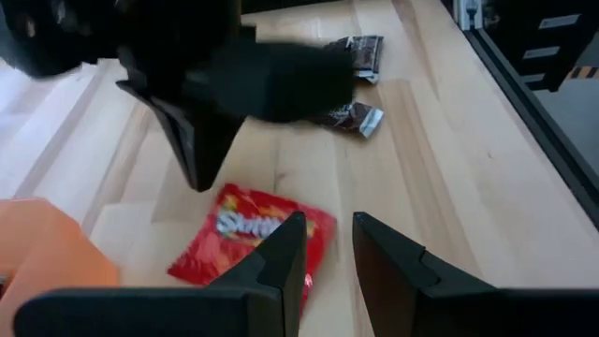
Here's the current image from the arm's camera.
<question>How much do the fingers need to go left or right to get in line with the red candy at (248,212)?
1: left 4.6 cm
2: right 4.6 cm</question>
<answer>1</answer>
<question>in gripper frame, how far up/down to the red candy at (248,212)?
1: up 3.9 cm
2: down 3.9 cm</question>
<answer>2</answer>
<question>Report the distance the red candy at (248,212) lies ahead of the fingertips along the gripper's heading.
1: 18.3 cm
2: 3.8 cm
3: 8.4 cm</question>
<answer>3</answer>
